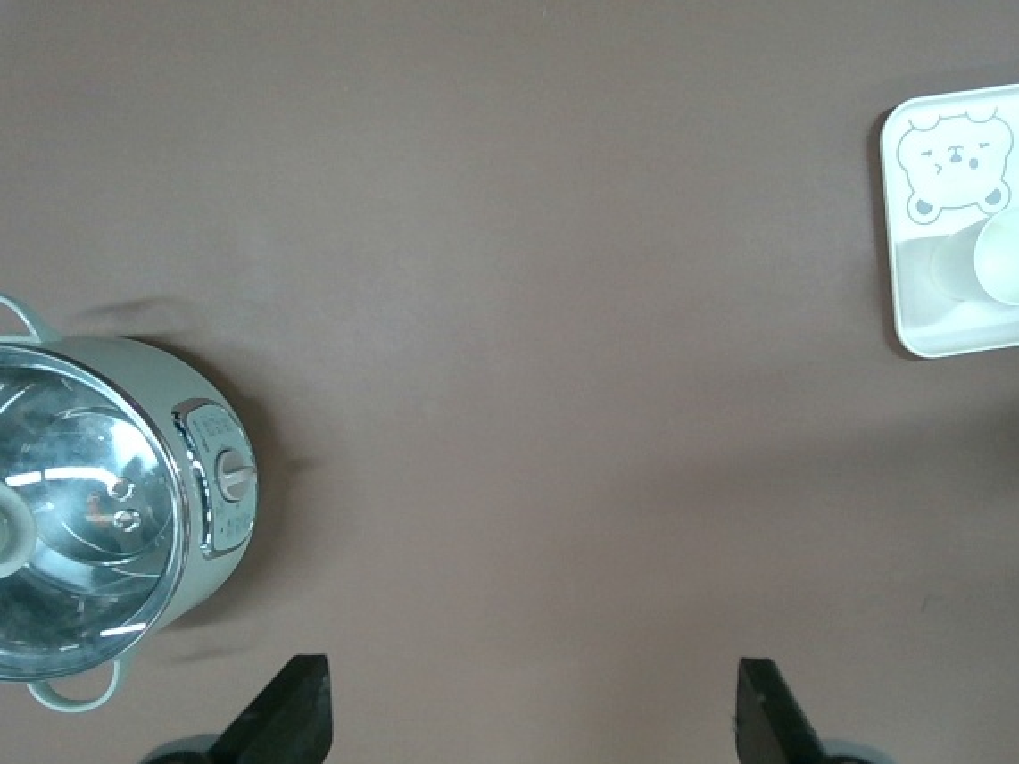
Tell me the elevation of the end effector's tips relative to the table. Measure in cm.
46.1 cm

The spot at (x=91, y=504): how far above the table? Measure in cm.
6.6 cm

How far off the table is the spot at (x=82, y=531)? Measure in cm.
6.4 cm

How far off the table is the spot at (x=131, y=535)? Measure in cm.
6.7 cm

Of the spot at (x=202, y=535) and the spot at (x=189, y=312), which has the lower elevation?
the spot at (x=189, y=312)

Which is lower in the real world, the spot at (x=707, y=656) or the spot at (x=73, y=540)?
the spot at (x=707, y=656)

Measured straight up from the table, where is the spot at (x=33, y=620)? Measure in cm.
10.3 cm

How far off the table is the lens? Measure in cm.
61.5 cm

